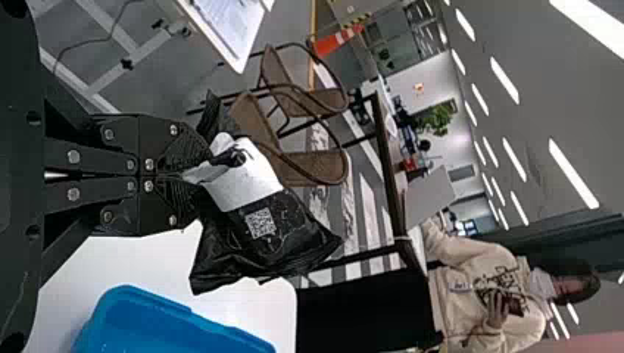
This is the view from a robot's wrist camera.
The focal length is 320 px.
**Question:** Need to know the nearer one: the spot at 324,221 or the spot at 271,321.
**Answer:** the spot at 271,321

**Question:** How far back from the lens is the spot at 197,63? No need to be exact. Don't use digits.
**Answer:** two hundred nine centimetres

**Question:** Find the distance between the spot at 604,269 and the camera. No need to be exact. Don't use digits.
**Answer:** one hundred fifty centimetres

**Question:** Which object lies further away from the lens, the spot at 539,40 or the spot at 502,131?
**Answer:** the spot at 502,131

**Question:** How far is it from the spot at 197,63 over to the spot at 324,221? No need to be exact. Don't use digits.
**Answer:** one hundred seventy-eight centimetres

